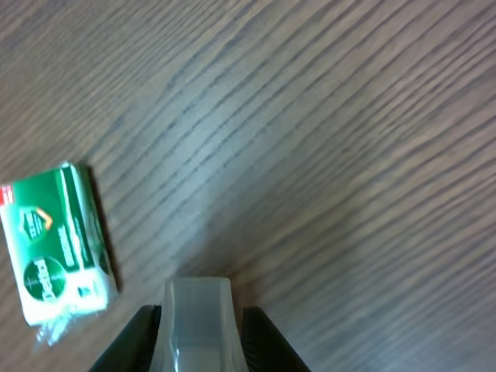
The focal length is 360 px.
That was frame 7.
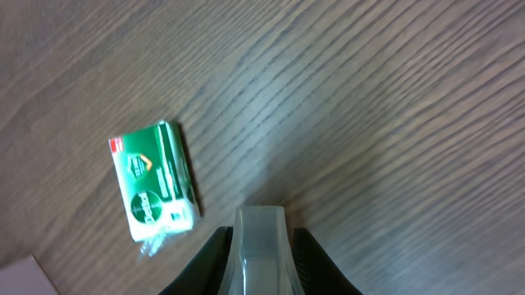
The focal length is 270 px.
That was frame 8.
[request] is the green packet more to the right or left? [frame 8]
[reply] Left.
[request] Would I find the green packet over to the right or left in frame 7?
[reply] Left.
